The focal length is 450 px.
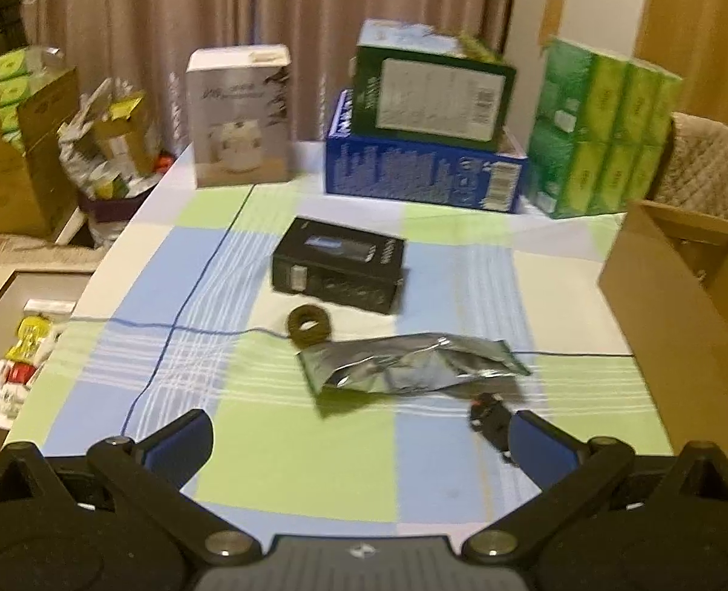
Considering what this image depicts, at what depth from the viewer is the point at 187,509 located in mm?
66

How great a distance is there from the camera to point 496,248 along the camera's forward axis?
561 millimetres

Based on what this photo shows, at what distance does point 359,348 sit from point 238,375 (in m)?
0.111

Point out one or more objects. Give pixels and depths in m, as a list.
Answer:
- checked tabletop (313, 466): 0.324 m

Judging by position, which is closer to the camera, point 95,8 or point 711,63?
point 711,63

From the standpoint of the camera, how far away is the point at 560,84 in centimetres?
54.1

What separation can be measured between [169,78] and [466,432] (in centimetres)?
156.5

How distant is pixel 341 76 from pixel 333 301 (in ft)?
4.103

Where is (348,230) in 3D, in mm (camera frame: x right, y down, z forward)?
(-17, -70, 482)

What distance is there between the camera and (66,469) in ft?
0.251

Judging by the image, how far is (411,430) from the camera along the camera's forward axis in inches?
14.06

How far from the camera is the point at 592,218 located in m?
0.658

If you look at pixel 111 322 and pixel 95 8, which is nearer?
pixel 111 322

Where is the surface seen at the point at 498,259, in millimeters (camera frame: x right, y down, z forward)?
(166, -45, 543)

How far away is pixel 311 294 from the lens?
458 mm

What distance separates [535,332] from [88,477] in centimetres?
44.8

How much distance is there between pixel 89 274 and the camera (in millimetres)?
738
